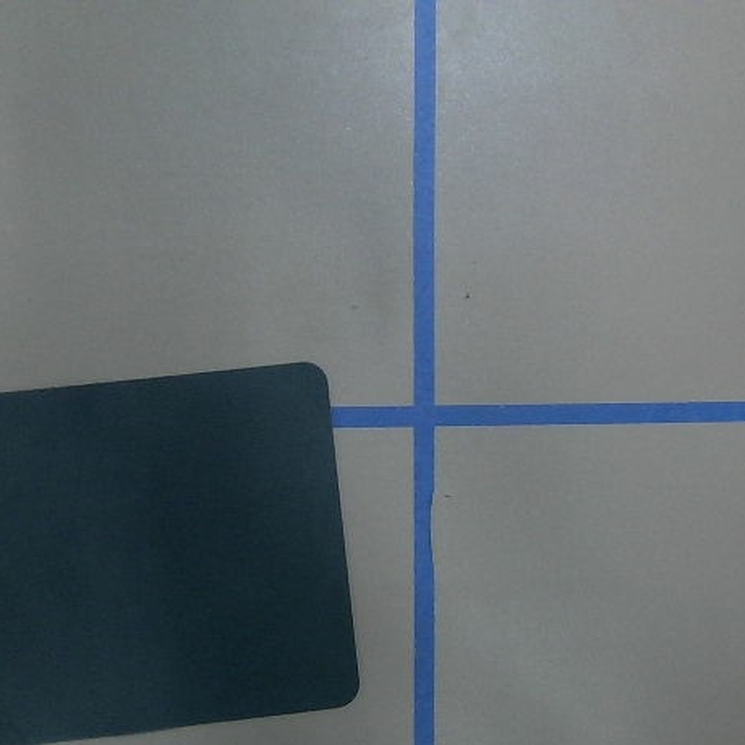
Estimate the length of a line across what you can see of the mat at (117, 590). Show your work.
Real size ≈ 16.4 cm
Edges: (95, 384), (133, 732)
Size in pixels = √((133 − 95)² + (732 − 384)²) = 350 px
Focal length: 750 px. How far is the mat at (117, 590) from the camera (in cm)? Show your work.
Depth = focal length × real size / size in pixels = 750 × 16.4 / 350 = 35.1 cm
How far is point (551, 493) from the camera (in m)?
0.362
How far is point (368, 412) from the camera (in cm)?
35.5
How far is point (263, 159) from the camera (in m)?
0.348
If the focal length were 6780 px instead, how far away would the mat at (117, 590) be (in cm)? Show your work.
Depth = focal length × real size / size in pixels = 6780 × 16.4 / 350 = 317.7 cm
